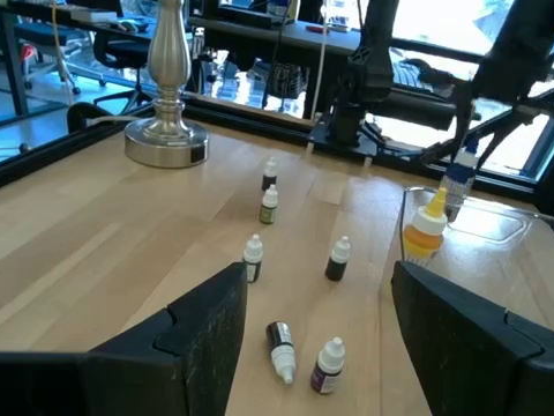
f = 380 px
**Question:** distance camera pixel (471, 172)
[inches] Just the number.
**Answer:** 18.1

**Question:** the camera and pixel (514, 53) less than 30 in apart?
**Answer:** yes

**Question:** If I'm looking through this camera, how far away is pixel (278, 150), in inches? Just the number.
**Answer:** 26.6

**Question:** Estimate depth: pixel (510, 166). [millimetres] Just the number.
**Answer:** 701

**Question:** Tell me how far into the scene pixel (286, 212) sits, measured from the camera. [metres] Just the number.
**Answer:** 0.491

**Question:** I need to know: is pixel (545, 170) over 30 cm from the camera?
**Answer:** yes

